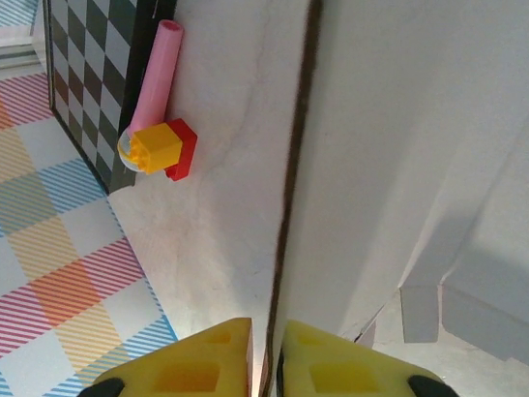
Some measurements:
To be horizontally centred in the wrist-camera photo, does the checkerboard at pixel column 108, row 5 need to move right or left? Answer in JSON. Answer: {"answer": "right"}
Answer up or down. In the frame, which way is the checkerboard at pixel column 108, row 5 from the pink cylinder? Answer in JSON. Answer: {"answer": "up"}
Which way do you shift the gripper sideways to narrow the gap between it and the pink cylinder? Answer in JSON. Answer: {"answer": "left"}
